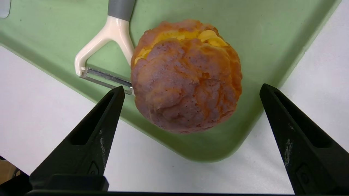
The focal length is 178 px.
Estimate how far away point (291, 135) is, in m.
0.088
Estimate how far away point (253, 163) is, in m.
0.149
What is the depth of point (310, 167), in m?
0.074
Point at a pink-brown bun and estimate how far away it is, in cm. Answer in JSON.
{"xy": [188, 76], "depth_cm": 9.3}
